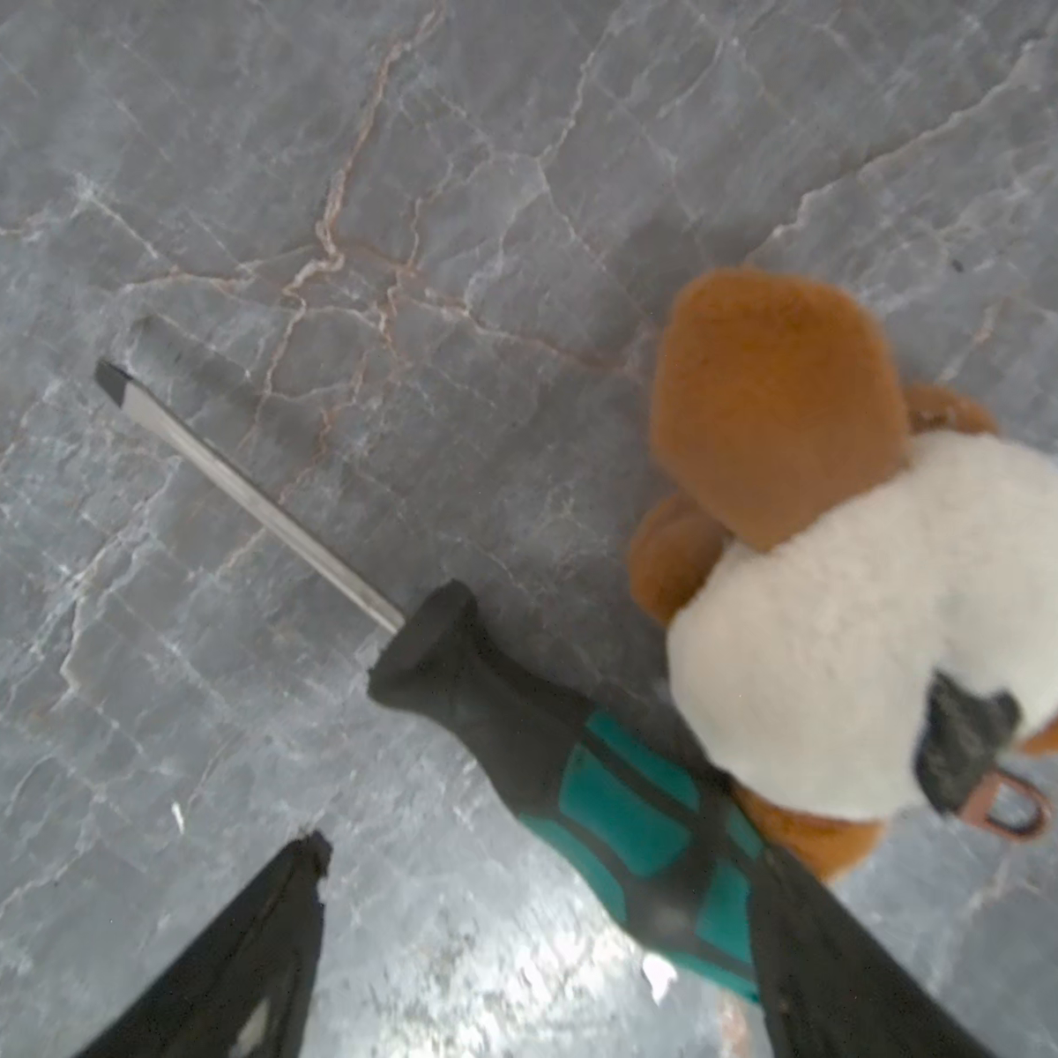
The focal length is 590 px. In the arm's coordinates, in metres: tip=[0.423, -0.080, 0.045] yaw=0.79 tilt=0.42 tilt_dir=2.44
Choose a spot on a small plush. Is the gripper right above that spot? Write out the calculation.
Small plush: pixel (865, 567)
Going straight down, the gripper lands at: (560, 826)
Gap right in the image ≈ 0.048 m
Gap up in the image ≈ 0.046 m
Image right, in the arm's axes = (cos(yaw), sin(yaw)) = (cos(0.79), sin(0.79)) = (0.704, 0.710)
Image up, in the arm's axes = (-sin(yaw), cos(yaw)) = (-0.710, 0.704)
Move = gap right * image right + gap up * image up = 0.048 * (0.704, 0.710) + 0.046 * (-0.710, 0.704) = (0.001, 0.066) m
Target = tip + move = (0.423, -0.080) + (0.001, 0.066) = (0.424, -0.014) m
Length of the move = sqrt(0.001^2 + 0.066^2) = 0.066 m
Lined up (within 0.02 m)? 0.066 >= 0.02, so no
